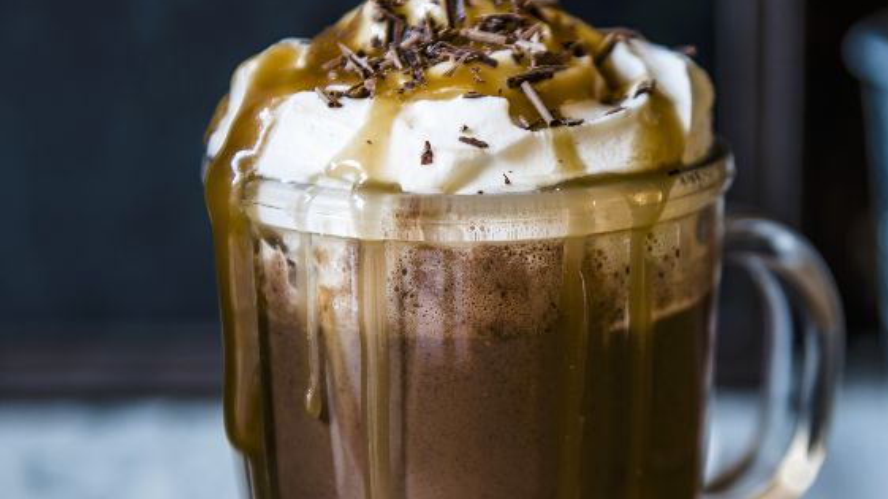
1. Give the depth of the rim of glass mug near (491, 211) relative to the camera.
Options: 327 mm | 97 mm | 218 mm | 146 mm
327 mm
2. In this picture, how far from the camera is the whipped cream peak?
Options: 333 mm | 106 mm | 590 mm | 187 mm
333 mm
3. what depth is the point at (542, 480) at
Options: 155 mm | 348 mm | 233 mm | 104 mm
348 mm
